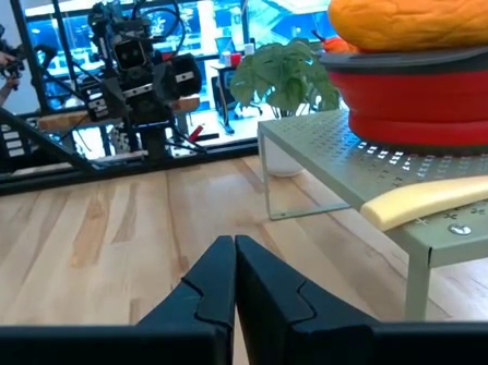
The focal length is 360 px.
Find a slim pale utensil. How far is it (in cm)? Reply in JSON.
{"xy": [455, 196], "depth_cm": 19.0}
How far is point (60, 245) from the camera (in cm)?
49.7
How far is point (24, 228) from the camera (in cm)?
56.8
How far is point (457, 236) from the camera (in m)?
0.17
